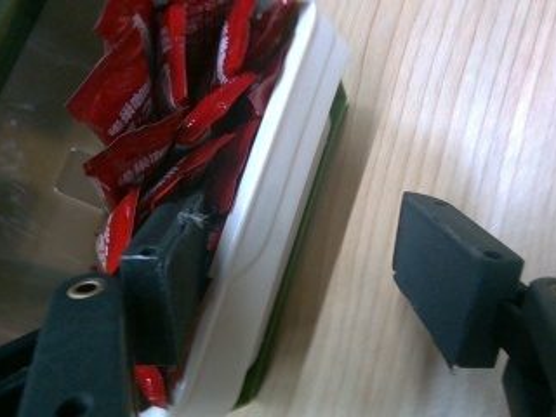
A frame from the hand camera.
What is the direct line distance between the red packets at x=143, y=148 and the white drawer at x=273, y=216?
1.6 in.
Can you measure the point at x=211, y=176 to the point at x=436, y=160?
3.4 in.
Which one's further back, the white drawer at x=273, y=216 or the point at x=436, y=160?
The point at x=436, y=160.
Distance of the red packets at x=143, y=148 from the lens?
3.5 in.
